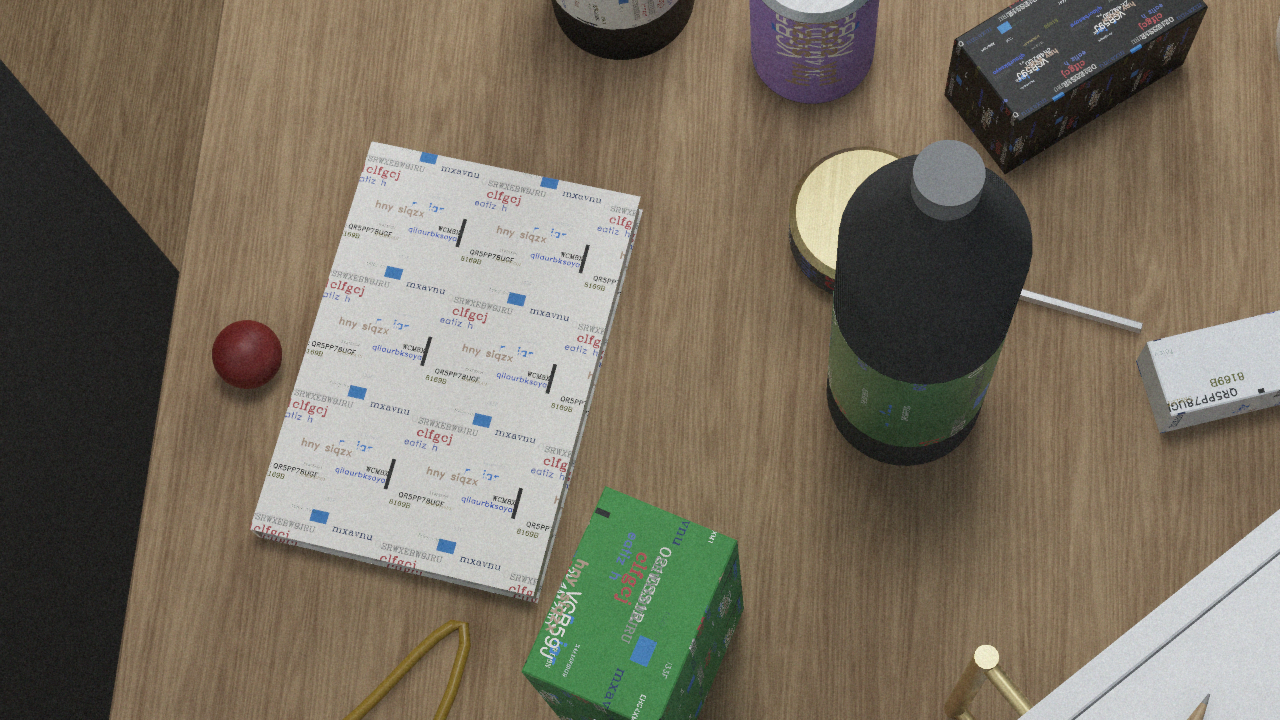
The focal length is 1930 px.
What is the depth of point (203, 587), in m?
1.094
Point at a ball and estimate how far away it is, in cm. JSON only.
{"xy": [247, 354], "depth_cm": 109.4}
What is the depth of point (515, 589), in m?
1.059
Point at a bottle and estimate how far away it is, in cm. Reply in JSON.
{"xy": [923, 301], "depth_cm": 85.5}
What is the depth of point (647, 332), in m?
1.122
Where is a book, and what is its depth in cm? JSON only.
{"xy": [450, 371], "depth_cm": 110.1}
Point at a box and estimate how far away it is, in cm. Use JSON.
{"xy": [1062, 67], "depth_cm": 107.6}
